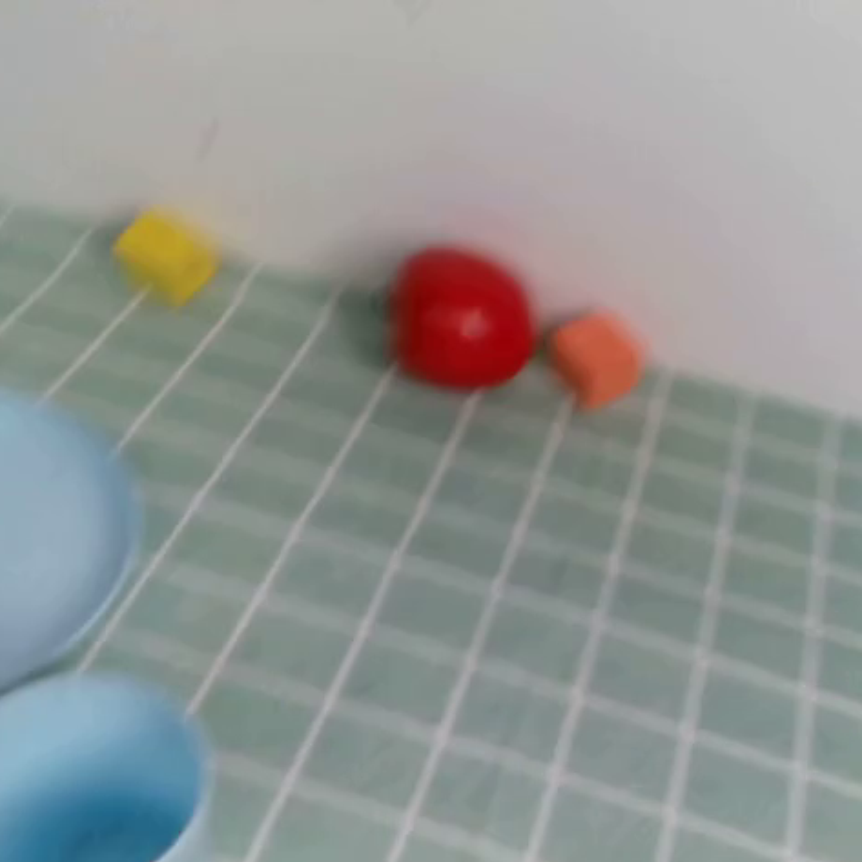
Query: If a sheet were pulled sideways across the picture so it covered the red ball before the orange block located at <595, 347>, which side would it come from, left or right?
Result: Left
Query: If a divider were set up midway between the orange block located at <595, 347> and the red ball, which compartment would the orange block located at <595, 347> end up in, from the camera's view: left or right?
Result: Right
